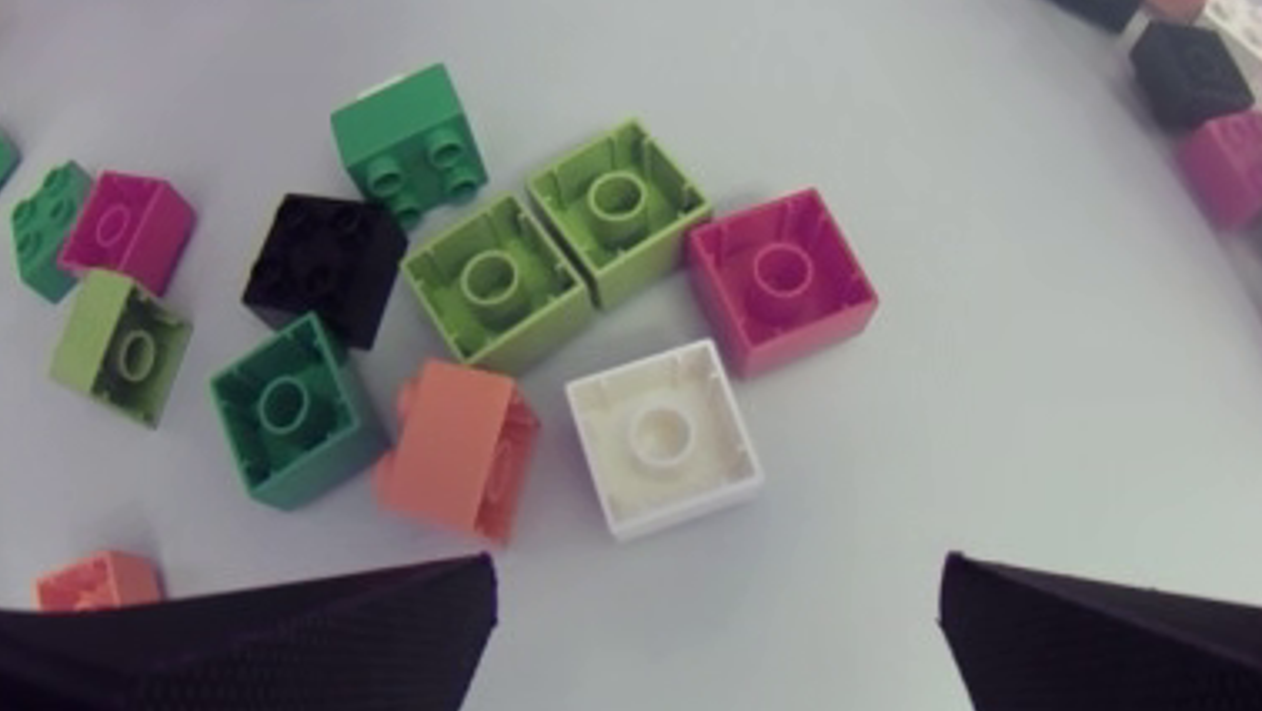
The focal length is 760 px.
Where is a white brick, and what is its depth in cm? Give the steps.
Pixel: (662, 442)
Edge pixels: (639, 362), (692, 520)
Span in pixels = √((692 - 639)² + (520 - 362)²) = 167 px
Physical span ≈ 3.4 cm
Depth = focal length · physical span / span in pixels = 760 · 3.4 / 167 = 15.5 cm
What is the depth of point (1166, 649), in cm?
5.4
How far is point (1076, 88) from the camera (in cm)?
21.7
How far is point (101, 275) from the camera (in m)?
0.143
